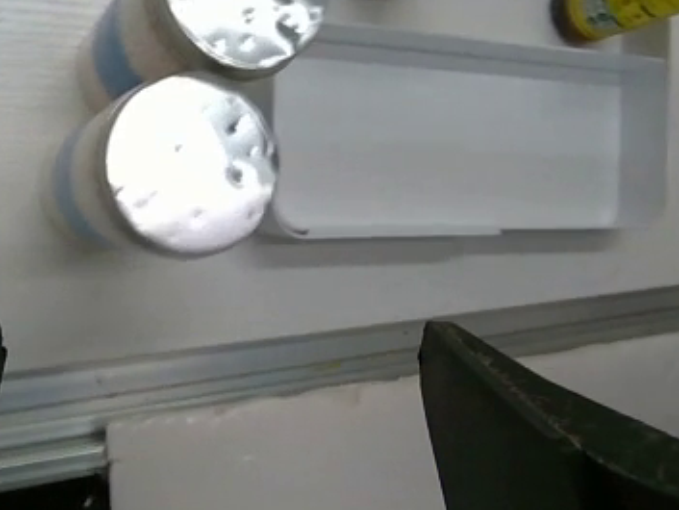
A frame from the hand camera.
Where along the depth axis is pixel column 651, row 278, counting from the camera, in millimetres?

About 540 mm.

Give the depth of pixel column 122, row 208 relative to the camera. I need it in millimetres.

About 218 mm.

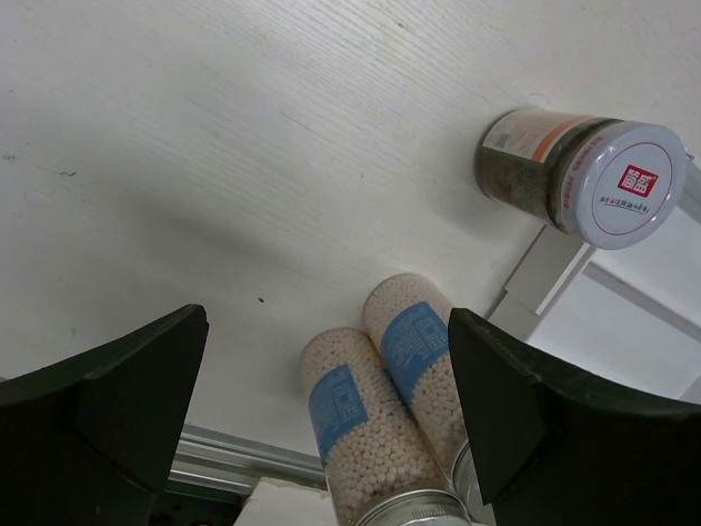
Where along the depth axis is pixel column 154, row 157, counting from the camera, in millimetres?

About 235 mm.

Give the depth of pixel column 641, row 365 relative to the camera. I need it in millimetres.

About 397 mm.

